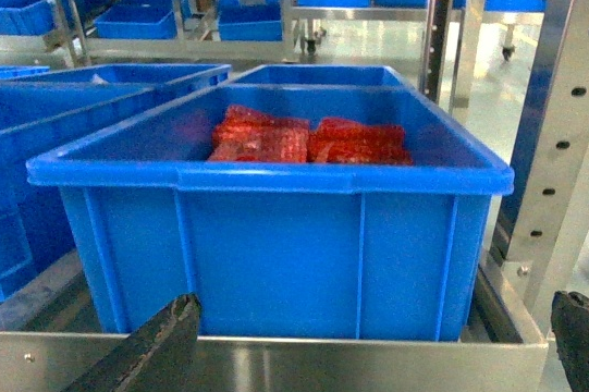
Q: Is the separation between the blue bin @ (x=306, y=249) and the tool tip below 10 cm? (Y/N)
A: N
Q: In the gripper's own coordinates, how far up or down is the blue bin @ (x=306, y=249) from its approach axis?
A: 12.1 cm down
